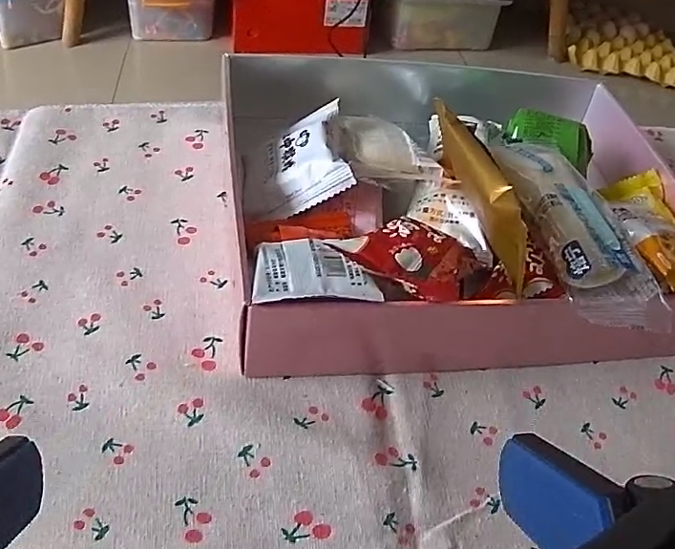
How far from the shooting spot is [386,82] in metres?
0.417

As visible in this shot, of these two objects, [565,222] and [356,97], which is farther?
[356,97]

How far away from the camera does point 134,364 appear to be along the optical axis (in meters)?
0.286

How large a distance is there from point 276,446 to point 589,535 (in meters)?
0.178

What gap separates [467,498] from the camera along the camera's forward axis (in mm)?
266

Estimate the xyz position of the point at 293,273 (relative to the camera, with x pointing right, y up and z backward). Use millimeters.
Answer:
(-17, 0, -272)

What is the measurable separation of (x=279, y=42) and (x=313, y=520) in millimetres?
992

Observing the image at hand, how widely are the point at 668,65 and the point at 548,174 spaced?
114.6 cm

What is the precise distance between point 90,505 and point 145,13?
1.018m

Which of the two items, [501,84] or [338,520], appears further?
[501,84]

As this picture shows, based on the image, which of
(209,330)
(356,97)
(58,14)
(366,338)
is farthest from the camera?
(58,14)

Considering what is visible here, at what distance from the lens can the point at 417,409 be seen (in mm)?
293

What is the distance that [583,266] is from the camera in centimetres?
27.9

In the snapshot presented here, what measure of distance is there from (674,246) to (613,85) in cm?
102.5

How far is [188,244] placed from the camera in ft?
1.125

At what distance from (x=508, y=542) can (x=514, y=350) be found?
86 mm

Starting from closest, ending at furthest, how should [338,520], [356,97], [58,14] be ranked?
1. [338,520]
2. [356,97]
3. [58,14]

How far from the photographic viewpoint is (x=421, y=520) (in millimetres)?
256

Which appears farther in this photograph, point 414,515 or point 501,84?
point 501,84

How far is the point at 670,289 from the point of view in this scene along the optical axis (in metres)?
0.299

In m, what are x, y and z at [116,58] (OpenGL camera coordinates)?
(-0.359, 0.357, -1.093)

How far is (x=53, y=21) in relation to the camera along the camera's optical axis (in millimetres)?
1090

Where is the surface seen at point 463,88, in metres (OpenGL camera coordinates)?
(0.079, 0.114, -0.426)
